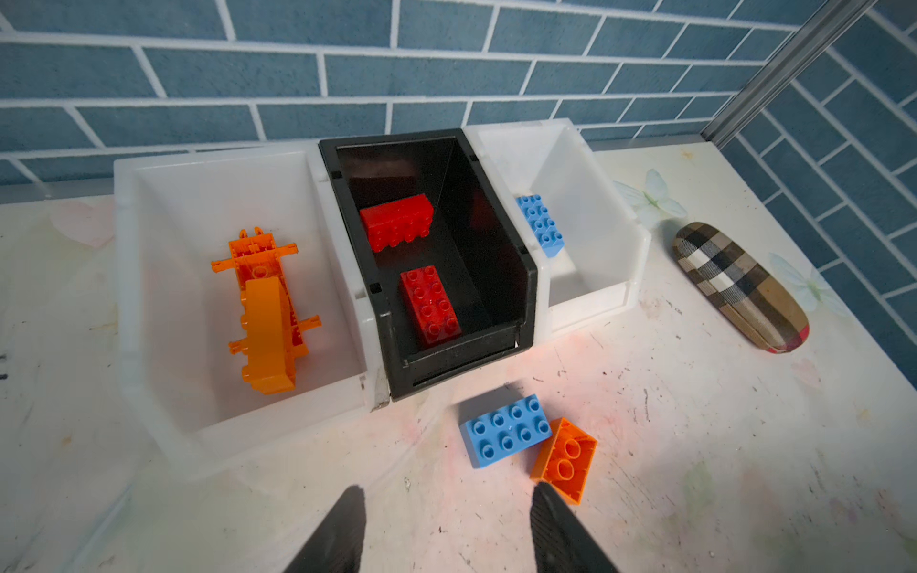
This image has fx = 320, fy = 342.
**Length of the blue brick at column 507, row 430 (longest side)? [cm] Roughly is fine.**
7 centimetres

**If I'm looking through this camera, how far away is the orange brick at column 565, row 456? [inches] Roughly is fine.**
9 inches

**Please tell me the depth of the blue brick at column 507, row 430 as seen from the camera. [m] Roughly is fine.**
0.24 metres

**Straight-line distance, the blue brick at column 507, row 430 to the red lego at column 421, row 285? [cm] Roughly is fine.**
13 centimetres

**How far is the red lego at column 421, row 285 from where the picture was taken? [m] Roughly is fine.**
0.27 metres

